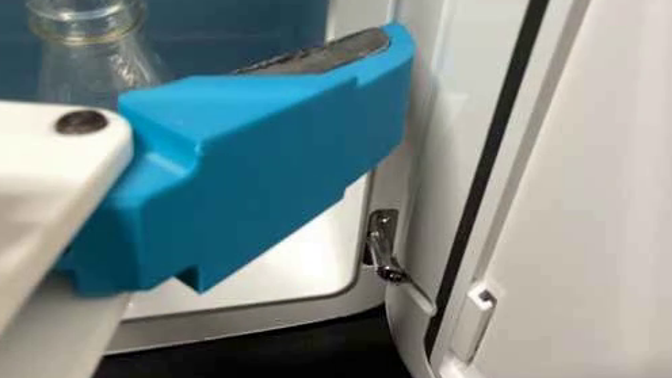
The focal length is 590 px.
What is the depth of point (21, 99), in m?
0.339
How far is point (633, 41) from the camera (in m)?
0.129
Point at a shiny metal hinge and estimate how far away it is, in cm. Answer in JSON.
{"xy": [384, 220], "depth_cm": 23.4}
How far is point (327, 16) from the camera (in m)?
0.263
